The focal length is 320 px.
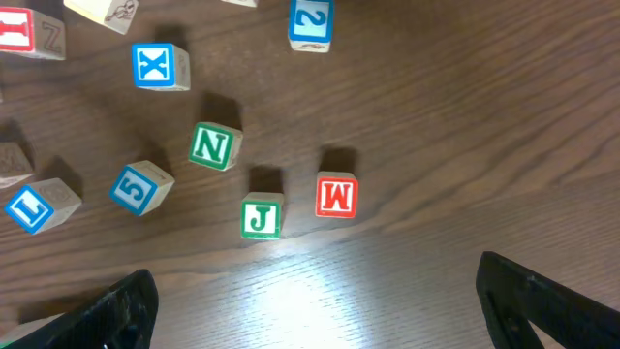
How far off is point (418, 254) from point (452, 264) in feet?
0.106

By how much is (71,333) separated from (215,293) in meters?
0.237

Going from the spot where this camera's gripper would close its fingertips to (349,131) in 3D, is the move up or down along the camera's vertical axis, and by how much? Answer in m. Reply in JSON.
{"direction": "up", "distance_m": 0.069}

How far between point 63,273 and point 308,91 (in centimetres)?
27.6

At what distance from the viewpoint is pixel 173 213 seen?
0.274 m

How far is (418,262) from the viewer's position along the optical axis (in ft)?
0.905

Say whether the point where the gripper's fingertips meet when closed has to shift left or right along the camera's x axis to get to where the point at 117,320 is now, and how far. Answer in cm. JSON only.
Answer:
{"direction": "left", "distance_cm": 4.6}

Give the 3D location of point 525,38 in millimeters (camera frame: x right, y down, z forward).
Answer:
(174, -107, 248)

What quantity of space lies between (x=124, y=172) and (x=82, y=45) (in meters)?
0.114

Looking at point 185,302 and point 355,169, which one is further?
point 185,302

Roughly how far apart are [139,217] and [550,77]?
36.5cm

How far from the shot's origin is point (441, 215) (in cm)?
26.9

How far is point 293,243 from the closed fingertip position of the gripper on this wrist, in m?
0.183

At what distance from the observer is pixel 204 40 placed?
9.92 inches

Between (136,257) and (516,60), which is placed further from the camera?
(136,257)

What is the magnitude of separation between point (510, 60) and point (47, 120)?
1.266ft

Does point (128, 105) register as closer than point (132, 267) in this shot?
Yes

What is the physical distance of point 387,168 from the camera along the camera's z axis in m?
0.264

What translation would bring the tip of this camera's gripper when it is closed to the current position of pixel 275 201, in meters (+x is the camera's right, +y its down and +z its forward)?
(-0.024, -0.013, 0.146)

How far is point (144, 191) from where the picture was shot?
9.44 inches

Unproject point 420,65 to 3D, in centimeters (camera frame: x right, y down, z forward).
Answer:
(9.2, -8.6, 25.2)

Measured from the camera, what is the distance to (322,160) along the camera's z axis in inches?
10.41

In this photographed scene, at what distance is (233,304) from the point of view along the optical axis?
0.937ft

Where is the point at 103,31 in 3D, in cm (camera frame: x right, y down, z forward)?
(-16.5, -11.5, 25.3)

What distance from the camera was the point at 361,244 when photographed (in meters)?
0.274
